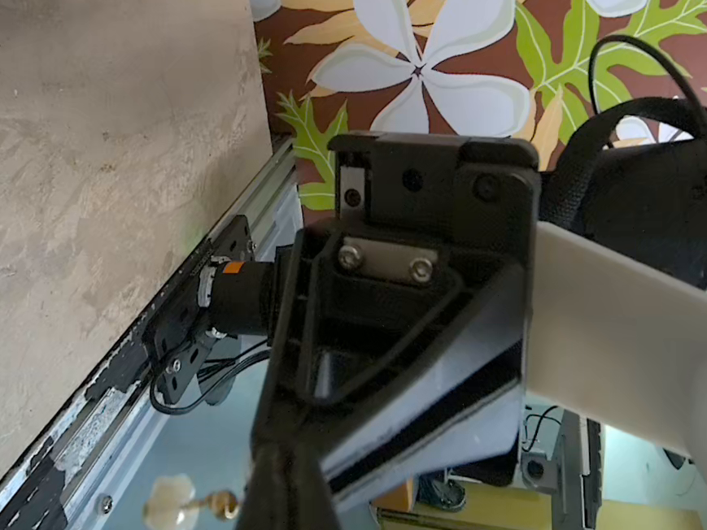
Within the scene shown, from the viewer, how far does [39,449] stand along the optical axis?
0.324 metres

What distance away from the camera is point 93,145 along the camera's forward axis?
349 millimetres

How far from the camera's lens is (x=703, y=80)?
62.4 cm

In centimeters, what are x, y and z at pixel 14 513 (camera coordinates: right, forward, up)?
(-18.9, 30.8, -12.8)

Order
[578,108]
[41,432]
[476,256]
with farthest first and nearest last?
[578,108]
[41,432]
[476,256]

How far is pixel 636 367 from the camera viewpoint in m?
0.155

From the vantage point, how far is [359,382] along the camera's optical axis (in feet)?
0.387

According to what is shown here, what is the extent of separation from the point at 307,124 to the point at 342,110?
0.054 meters

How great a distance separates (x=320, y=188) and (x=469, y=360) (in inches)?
25.81

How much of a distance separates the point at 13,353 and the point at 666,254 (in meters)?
0.319

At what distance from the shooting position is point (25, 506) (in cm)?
31.6

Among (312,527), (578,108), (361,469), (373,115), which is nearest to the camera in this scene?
(312,527)

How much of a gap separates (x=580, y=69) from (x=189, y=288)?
0.494 metres

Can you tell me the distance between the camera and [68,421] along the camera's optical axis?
0.346 metres

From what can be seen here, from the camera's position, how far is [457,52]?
65.3 centimetres

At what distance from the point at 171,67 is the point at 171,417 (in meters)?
0.279

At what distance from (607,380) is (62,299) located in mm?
304

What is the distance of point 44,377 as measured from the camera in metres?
0.323

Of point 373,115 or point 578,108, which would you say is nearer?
point 578,108

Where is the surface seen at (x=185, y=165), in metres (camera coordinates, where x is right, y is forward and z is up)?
(-0.152, 0.471, 0.084)

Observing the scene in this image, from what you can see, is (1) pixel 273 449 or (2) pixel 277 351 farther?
(2) pixel 277 351

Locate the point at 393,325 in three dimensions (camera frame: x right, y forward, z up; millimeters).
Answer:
(10, 151, -14)

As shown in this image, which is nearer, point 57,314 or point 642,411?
point 642,411
